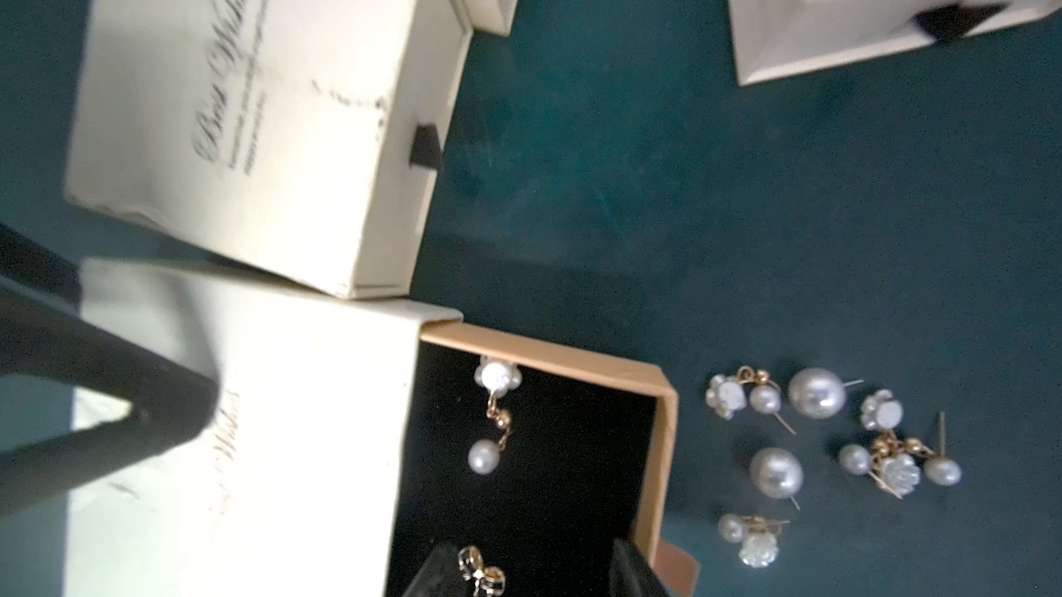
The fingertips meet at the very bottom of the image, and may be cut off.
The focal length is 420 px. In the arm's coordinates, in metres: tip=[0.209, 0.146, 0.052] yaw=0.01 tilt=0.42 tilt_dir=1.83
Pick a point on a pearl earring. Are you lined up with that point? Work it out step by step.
Pearl earring: at (751, 530)
Where the gripper would land: (534, 492)
Gap right in the image ~ 0.069 m
Gap up in the image ~ -0.008 m
Image right, in the arm's axes = (cos(yaw), sin(yaw)) = (cos(0.01), sin(0.01)) = (1.000, 0.010)
Image up, in the arm's axes = (-sin(yaw), cos(yaw)) = (-0.010, 1.000)
Move = gap right * image right + gap up * image up = 0.069 * (1.000, 0.010) + (-0.008) * (-0.010, 1.000) = (0.069, -0.007) m
Goal = tip + move = (0.209, 0.146) + (0.069, -0.007) = (0.278, 0.139) m
Distance to move = sqrt(0.069**2 + (-0.007)**2) = 0.069 m
Lined up (within 0.02 m)? 0.069 >= 0.02, so no
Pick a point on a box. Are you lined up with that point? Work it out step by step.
Box: at (262, 86)
Where the gripper would land: (534, 492)
Gap right in the image ~ -0.063 m
Gap up in the image ~ 0.106 m
Image right, in the arm's axes = (cos(yaw), sin(yaw)) = (cos(0.01), sin(0.01)) = (1.000, 0.010)
Image up, in the arm's axes = (-sin(yaw), cos(yaw)) = (-0.010, 1.000)
Move = gap right * image right + gap up * image up = -0.063 * (1.000, 0.010) + 0.106 * (-0.010, 1.000) = (-0.064, 0.105) m
Goal = tip + move = (0.209, 0.146) + (-0.064, 0.105) = (0.145, 0.251) m
Distance to move = sqrt((-0.064)**2 + 0.105**2) = 0.123 m
Lined up (within 0.02 m)? 0.123 >= 0.02, so no
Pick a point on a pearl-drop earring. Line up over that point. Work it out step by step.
Pearl-drop earring: at (816, 392)
Where the gripper would land: (534, 492)
Gap right in the image ~ 0.081 m
Gap up in the image ~ 0.035 m
Image right, in the arm's axes = (cos(yaw), sin(yaw)) = (cos(0.01), sin(0.01)) = (1.000, 0.010)
Image up, in the arm's axes = (-sin(yaw), cos(yaw)) = (-0.010, 1.000)
Move = gap right * image right + gap up * image up = 0.081 * (1.000, 0.010) + 0.035 * (-0.010, 1.000) = (0.081, 0.036) m
Goal = tip + move = (0.209, 0.146) + (0.081, 0.036) = (0.290, 0.182) m
Distance to move = sqrt(0.081**2 + 0.036**2) = 0.089 m
Lined up already (within 0.02 m)? 0.089 >= 0.02, so no
